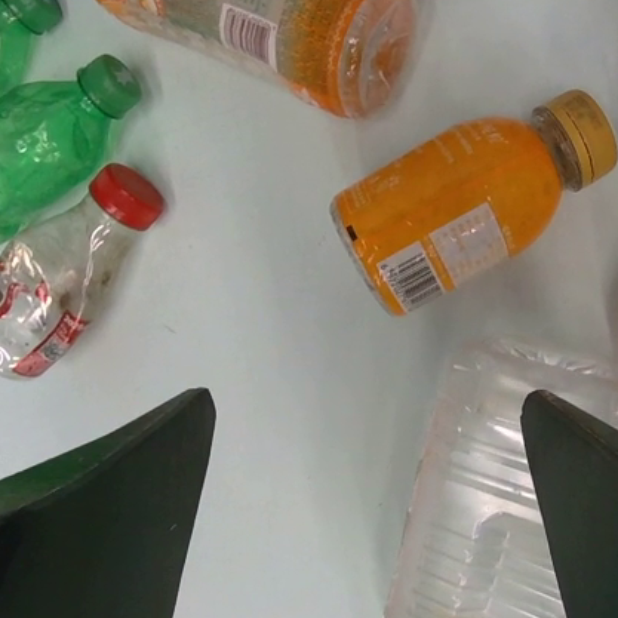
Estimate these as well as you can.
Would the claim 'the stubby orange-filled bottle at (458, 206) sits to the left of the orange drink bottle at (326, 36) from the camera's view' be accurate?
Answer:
No
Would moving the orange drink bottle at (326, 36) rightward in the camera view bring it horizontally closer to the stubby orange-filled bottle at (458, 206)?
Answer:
Yes
